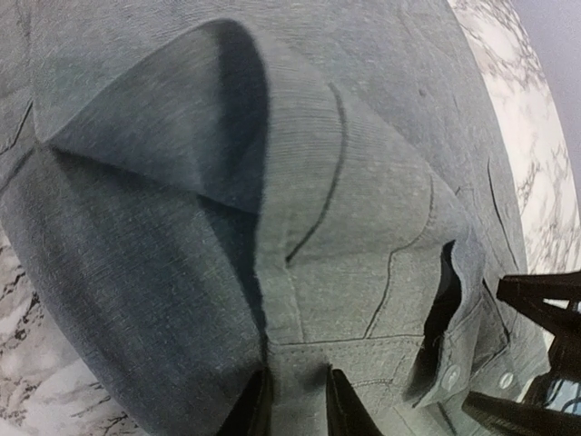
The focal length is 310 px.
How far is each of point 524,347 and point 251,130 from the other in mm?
242

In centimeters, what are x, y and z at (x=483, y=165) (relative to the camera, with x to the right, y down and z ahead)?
(11.2, -3.5, 15.8)

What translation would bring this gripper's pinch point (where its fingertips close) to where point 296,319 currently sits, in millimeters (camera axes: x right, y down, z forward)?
(-1, -23, 1)

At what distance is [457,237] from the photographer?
105 mm

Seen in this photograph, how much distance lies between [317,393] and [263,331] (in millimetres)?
31

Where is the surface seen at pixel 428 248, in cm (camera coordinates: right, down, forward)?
(4.6, 0.8, 10.0)

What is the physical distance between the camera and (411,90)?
0.125 meters

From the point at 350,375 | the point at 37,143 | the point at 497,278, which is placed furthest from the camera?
the point at 497,278

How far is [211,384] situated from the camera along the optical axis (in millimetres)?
89

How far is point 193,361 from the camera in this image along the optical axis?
87 millimetres

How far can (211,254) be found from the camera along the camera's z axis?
90 millimetres

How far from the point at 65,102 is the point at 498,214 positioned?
217 mm

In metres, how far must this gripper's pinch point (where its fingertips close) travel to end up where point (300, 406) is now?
0.013

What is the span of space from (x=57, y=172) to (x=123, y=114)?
1.06 inches

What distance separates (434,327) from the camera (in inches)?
4.33

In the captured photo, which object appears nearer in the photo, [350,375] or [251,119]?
[251,119]

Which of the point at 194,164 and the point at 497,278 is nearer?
the point at 194,164

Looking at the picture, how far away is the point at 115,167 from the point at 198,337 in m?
0.057

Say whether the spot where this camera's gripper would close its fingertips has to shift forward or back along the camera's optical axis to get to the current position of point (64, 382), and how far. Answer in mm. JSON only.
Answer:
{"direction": "back", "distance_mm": 22}

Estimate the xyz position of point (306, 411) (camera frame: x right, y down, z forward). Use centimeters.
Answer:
(0.4, 6.8, 9.7)

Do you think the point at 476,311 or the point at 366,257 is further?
the point at 476,311

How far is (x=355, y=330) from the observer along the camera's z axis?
3.87 inches

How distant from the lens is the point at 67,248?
7.1cm

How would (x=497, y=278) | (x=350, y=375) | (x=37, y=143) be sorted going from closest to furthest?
(x=37, y=143) < (x=350, y=375) < (x=497, y=278)

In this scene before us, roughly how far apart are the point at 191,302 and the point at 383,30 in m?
0.137

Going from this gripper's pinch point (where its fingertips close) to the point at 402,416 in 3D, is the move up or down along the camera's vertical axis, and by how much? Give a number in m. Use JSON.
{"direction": "down", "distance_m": 0.038}

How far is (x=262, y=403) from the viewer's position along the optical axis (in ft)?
0.242
